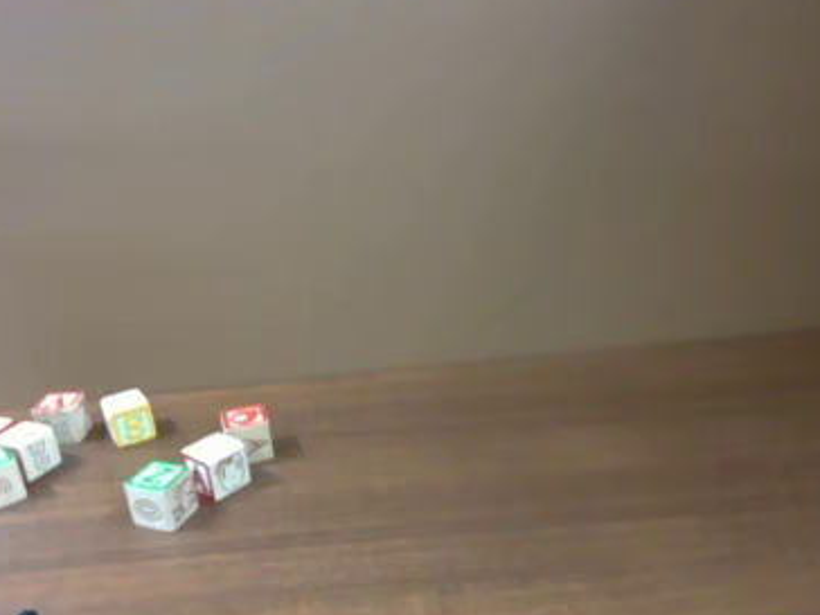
depth at the cubes at pixel <161, 489> - 429 mm
